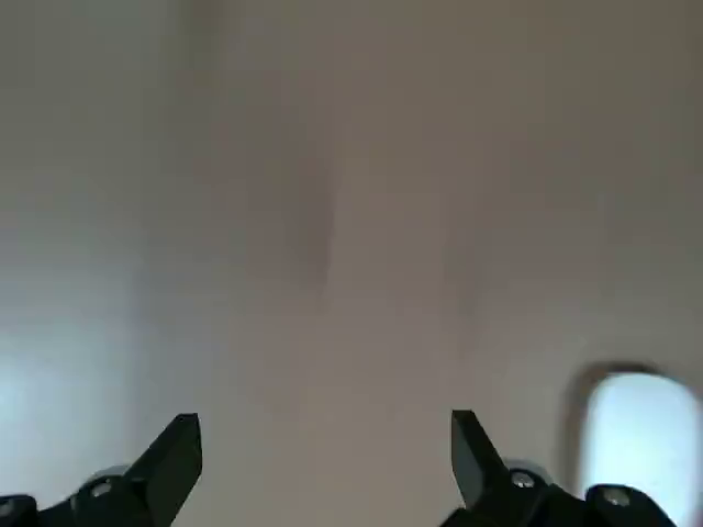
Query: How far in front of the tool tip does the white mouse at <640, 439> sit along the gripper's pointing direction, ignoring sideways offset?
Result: 8.3 cm
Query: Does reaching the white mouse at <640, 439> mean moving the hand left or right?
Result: Right
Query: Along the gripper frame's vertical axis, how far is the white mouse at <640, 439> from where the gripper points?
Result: 5.6 cm down
